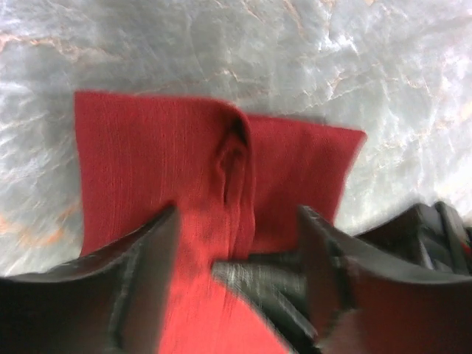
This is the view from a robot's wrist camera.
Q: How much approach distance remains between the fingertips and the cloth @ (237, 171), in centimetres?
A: 2.6
